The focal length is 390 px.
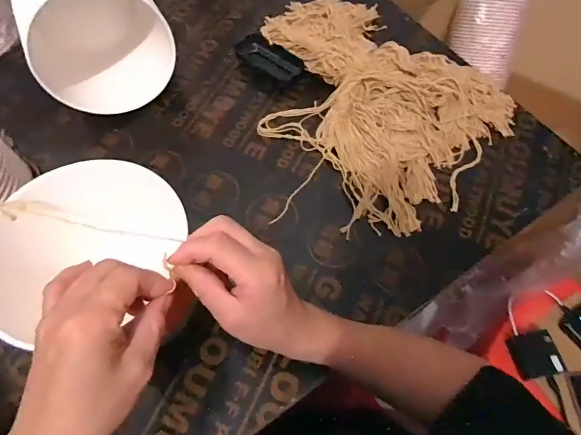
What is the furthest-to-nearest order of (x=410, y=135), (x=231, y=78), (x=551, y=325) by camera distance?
(x=551, y=325)
(x=231, y=78)
(x=410, y=135)

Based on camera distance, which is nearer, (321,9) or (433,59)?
(433,59)

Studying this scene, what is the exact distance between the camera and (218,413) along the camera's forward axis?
0.383 meters

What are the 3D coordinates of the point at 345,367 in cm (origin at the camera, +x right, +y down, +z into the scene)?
(4.9, 13.3, 34.3)

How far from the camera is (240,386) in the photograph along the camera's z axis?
0.395 meters

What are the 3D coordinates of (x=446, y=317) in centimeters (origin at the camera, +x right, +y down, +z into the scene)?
(35.2, 22.6, 86.2)

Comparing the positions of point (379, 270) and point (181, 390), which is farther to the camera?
point (379, 270)

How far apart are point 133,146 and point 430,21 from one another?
880 mm

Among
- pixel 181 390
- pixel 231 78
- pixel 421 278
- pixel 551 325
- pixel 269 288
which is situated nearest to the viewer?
pixel 269 288

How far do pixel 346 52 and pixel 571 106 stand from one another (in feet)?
2.927

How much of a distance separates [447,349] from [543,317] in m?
0.505

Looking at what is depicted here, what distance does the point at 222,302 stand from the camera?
0.965 ft

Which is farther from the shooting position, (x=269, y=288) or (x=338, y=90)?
(x=338, y=90)

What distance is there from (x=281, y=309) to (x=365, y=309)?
16.0 centimetres

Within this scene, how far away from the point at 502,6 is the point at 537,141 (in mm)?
551

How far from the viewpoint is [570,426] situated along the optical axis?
66.4cm

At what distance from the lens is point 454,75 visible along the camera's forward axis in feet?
1.734

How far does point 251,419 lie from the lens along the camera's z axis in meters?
0.380

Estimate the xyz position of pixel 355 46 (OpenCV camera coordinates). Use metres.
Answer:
(0.092, -0.244, 0.549)

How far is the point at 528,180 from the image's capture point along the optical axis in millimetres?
503

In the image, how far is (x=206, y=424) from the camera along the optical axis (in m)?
0.378

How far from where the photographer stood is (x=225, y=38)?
618 millimetres

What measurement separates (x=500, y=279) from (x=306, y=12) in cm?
62.8
